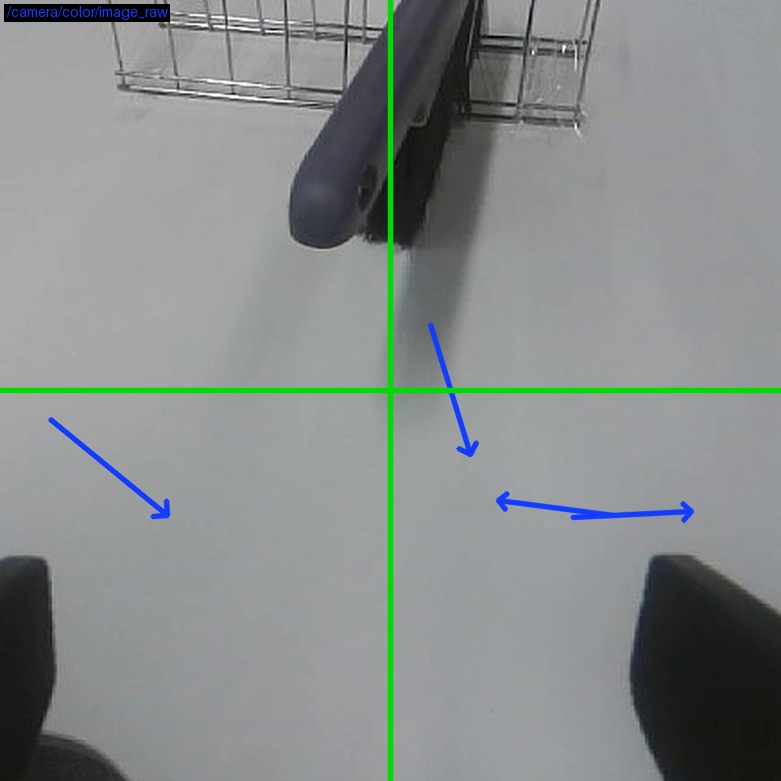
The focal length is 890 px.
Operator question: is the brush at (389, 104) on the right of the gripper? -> Yes.
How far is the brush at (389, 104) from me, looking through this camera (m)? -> 0.360
